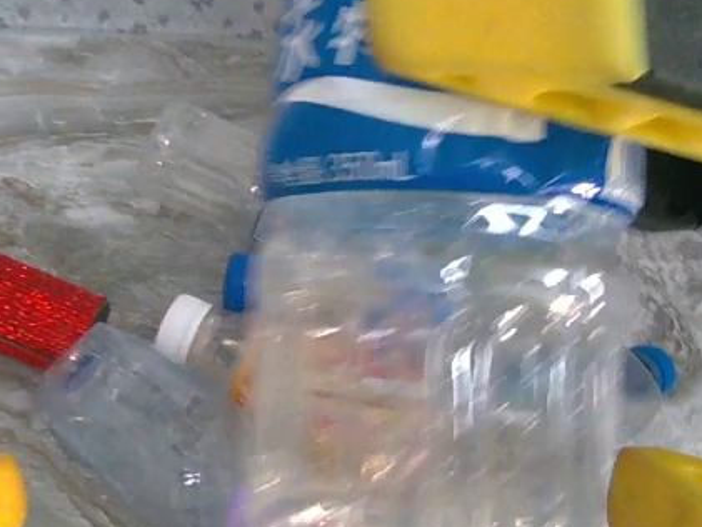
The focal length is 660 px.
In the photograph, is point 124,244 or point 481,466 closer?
point 481,466

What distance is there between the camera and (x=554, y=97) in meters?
0.088

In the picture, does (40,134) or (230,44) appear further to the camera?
(230,44)

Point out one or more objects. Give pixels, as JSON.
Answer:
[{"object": "clear blue-labelled plastic bottle", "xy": [426, 411]}]

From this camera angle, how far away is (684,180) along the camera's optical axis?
0.157 metres

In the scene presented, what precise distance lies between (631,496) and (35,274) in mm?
257

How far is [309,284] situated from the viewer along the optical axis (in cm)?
9.9

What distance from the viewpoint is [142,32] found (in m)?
0.519

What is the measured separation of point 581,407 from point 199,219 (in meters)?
0.319

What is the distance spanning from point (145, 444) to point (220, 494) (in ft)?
0.109

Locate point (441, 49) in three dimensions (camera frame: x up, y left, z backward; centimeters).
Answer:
(2.8, -1.2, -8.6)

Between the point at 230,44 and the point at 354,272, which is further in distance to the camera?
the point at 230,44

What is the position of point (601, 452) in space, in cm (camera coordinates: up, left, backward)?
(-2.9, -3.8, -10.3)

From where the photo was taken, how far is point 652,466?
0.084m

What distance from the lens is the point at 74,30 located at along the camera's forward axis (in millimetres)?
489

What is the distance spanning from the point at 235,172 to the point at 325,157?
264mm

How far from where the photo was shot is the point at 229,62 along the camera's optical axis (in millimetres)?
536

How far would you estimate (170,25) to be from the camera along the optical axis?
1.841 feet
